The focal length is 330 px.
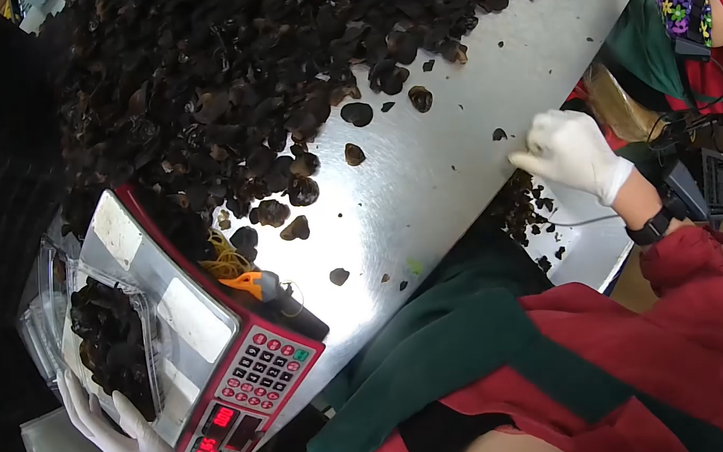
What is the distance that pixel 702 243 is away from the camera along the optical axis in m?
0.196

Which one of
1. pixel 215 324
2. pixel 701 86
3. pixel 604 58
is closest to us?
pixel 215 324

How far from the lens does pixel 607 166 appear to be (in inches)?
10.55

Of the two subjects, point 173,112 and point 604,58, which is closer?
point 173,112

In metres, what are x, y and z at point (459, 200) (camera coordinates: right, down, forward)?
(0.118, -0.031, 0.380)

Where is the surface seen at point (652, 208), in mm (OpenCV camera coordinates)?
(304, -8, 241)

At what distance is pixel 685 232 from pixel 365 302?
1.257 feet

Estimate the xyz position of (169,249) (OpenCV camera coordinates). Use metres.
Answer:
(-0.211, 0.031, 0.310)

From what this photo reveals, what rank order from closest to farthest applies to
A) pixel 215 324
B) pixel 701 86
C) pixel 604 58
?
pixel 215 324, pixel 701 86, pixel 604 58

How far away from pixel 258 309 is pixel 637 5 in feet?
3.128

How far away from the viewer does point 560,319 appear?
0.213 metres

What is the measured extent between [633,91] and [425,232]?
71.0 centimetres

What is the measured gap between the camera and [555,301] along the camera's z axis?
245 mm

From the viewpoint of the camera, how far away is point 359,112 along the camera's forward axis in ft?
1.200

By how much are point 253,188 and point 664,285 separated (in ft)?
1.519

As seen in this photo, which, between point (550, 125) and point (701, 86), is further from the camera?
point (701, 86)

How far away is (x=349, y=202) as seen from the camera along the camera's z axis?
38.2 centimetres

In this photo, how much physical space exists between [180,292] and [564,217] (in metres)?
1.356

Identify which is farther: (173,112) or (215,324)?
(173,112)

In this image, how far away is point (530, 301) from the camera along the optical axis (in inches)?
9.91

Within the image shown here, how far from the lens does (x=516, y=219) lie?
3.802ft

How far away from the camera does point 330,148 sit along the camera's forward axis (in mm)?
381

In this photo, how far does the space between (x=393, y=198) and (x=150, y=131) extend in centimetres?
33.3
